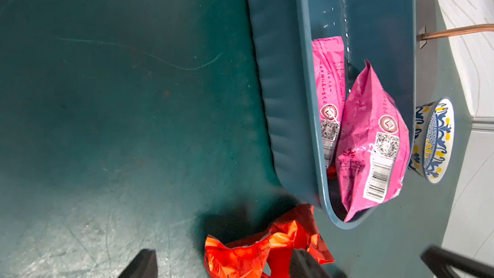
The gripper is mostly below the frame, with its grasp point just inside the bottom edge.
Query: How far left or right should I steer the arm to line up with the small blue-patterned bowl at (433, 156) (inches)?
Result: It's 13.2 inches right.
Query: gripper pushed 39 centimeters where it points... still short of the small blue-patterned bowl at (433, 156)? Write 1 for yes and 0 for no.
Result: 0
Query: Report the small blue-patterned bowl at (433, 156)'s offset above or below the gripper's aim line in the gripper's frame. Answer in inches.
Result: It's 4.1 inches down.
